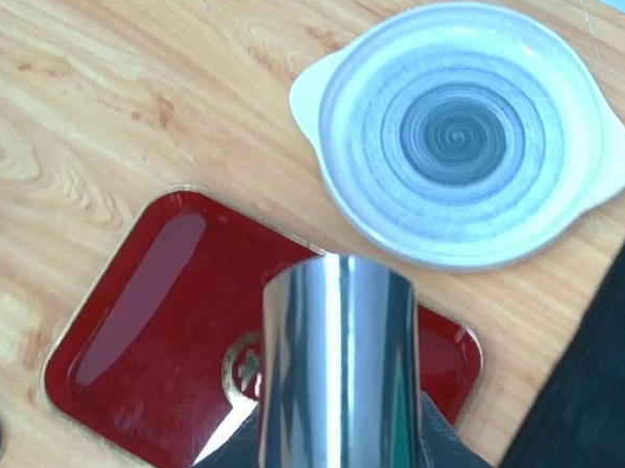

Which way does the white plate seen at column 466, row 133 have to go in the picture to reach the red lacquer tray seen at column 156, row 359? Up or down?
Down.
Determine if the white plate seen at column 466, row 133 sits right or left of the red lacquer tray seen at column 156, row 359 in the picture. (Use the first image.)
Right.
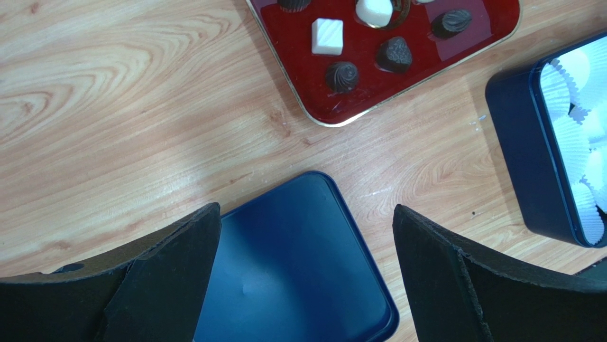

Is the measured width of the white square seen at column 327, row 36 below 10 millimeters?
No.
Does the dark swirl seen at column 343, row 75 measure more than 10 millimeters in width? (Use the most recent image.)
Yes.
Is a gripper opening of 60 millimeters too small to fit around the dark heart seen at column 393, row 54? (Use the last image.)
No.
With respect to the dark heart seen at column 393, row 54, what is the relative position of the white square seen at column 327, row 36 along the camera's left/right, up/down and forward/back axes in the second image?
Left: 61 millimeters, then up: 10 millimeters, then back: 12 millimeters.
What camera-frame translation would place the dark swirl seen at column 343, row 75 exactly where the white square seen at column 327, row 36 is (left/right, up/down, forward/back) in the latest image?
Left: 14 millimeters, then up: 32 millimeters, then back: 4 millimeters.
